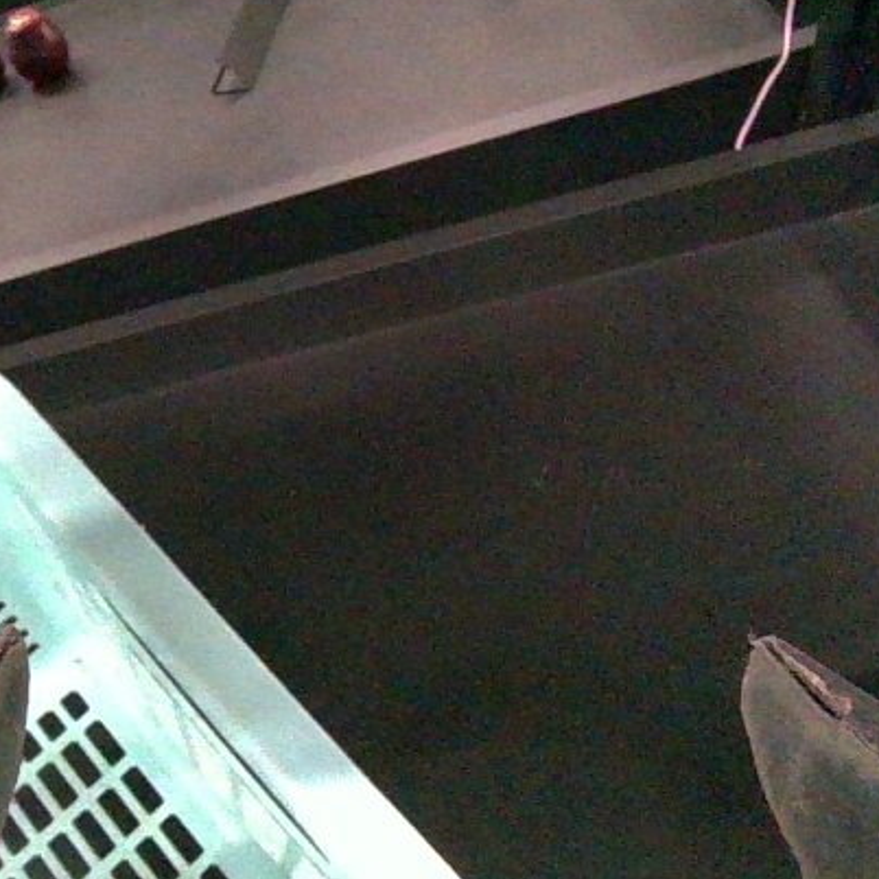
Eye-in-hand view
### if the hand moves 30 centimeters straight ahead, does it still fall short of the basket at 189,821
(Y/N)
N.

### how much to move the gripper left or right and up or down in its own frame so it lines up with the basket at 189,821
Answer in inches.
left: 2.5, then down: 9.9

